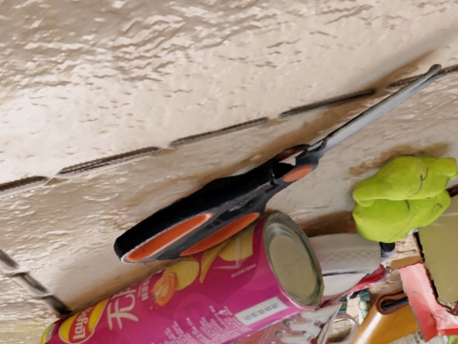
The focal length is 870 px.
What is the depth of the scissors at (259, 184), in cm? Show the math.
Opposite edges: (117, 255), (441, 73)
Actual span across the view ~ 21.7 cm
Span in the image = sqrt((441 - 117)**2 + (255 - 73)**2) = 372 px
Distance = focal length * actual span / span in the image = 870 * 21.7 / 372 = 50.8 cm
